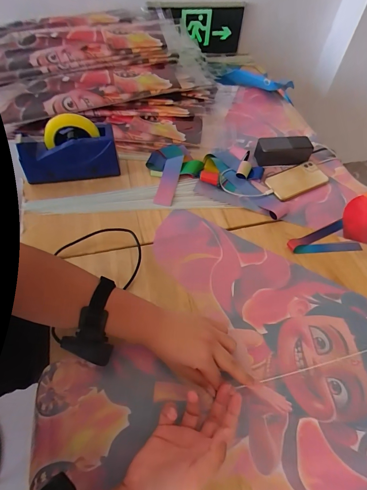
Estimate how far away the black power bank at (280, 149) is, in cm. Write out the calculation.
Opposite edges: (254, 153), (313, 149)
Physical size parallel to the image plane ≈ 15.2 cm
Size in pixels = √((313 - 254)² + (153 - 149)²) = 59 px
Focal length ≈ 290 px
Depth = focal length × physical size / size in pixels = 290 × 15.2 / 59 = 74.7 cm
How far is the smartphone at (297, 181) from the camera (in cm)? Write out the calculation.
Opposite edges: (272, 191), (321, 170)
Physical size parallel to the image plane ≈ 12.9 cm
Size in pixels = √((321 - 272)² + (191 - 170)²) = 53 px
Depth = focal length × physical size / size in pixels = 290 × 12.9 / 53 = 70.6 cm
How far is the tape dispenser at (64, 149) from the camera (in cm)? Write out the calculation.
Opposite edges: (16, 149), (116, 149)
Physical size parallel to the image plane ≈ 21.5 cm
Size in pixels = 116 - 16 = 100 px
Depth = focal length × physical size / size in pixels = 290 × 21.5 / 100 = 62.4 cm
